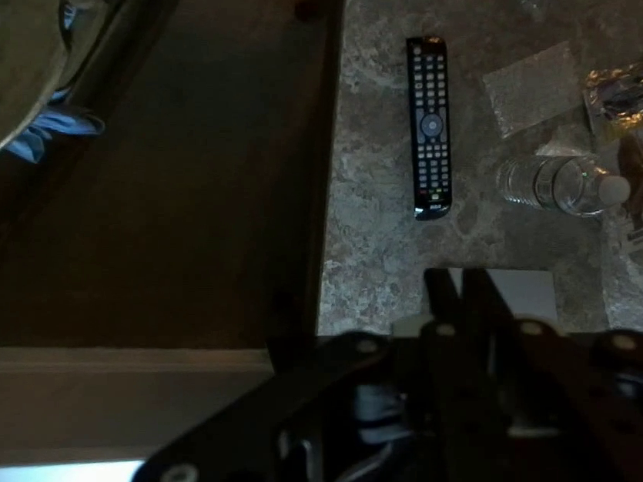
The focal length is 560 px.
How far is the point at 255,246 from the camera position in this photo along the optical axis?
1.210 m

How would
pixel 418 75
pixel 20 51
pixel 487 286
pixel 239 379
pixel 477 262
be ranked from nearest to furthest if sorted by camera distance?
pixel 487 286, pixel 20 51, pixel 418 75, pixel 477 262, pixel 239 379

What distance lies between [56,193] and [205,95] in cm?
34.5

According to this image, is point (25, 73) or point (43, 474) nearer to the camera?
point (25, 73)

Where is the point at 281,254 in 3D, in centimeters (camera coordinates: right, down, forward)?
(-8.4, 2.9, 122.1)

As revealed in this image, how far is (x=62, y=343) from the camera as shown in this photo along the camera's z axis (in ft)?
3.889

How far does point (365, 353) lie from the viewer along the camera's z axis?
118mm

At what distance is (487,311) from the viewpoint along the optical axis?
145mm

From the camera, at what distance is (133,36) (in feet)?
3.623

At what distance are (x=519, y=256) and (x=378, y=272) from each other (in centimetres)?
19.0

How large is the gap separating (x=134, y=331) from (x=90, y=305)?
101 millimetres

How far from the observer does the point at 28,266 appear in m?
1.149

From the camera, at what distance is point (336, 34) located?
0.667 m

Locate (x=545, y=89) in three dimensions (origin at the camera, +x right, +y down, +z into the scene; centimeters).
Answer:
(28.3, -19.1, 69.5)

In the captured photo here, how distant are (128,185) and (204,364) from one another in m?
0.399

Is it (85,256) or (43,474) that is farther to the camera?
(85,256)

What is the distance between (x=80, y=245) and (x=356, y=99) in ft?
2.428

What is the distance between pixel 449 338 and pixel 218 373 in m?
1.094

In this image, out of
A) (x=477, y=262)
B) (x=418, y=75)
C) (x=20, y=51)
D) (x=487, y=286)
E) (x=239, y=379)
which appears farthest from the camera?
(x=239, y=379)

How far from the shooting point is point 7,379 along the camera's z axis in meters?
1.053

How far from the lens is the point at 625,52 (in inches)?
27.78

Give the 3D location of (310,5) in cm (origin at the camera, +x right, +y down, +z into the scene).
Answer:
(-2.0, -47.4, 113.2)

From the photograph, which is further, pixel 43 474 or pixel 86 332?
pixel 86 332
